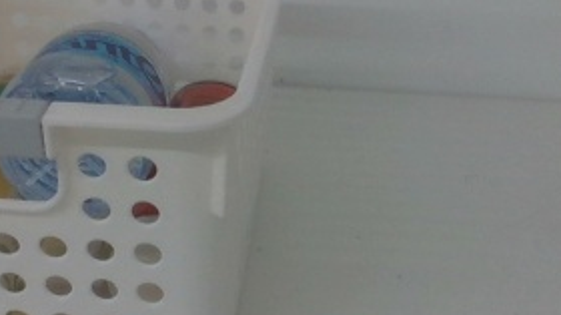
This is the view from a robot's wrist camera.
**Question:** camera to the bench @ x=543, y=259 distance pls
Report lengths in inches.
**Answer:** The bench @ x=543, y=259 sits about 17.9 inches away.

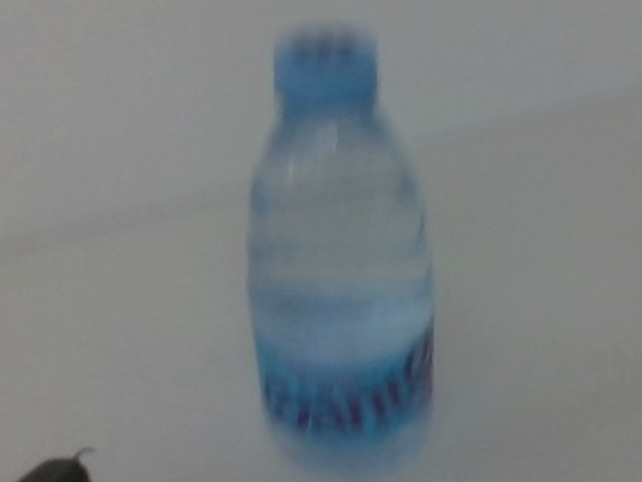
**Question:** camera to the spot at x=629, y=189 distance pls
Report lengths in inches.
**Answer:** The spot at x=629, y=189 sits about 21.2 inches away.

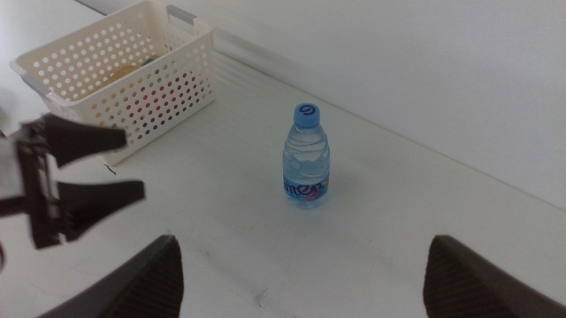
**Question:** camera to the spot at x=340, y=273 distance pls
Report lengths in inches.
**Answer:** The spot at x=340, y=273 sits about 20.1 inches away.

